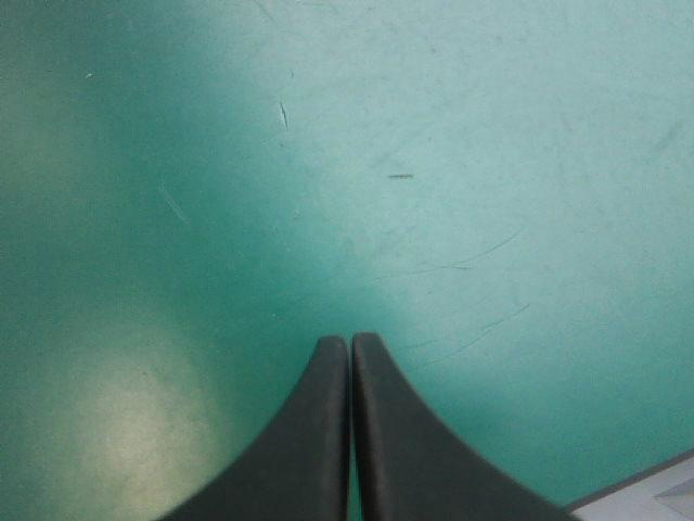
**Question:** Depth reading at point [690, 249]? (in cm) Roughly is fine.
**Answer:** 18 centimetres.

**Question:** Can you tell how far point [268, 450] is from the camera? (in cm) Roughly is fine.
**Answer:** 7 centimetres.

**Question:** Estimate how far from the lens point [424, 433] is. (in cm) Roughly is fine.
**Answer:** 8 centimetres.

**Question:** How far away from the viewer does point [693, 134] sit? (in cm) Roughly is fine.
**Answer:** 19 centimetres.

